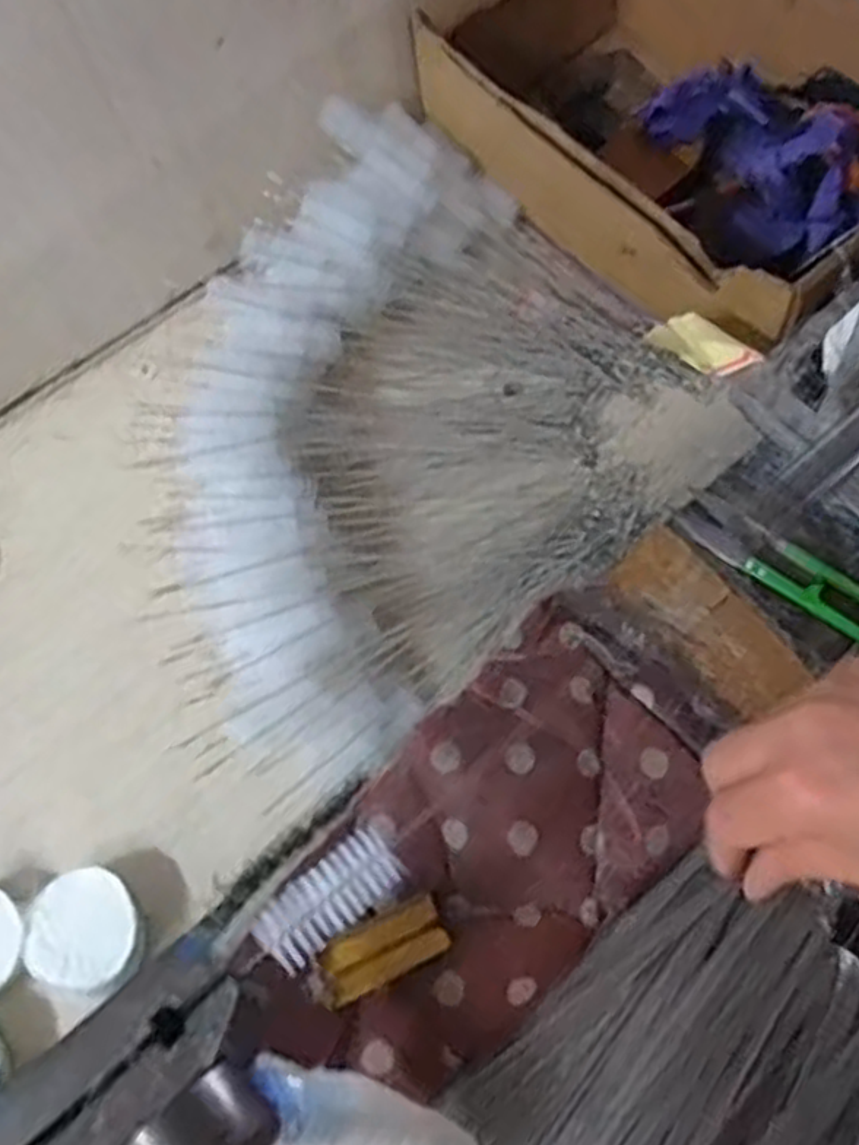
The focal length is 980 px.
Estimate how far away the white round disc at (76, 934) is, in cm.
41.9
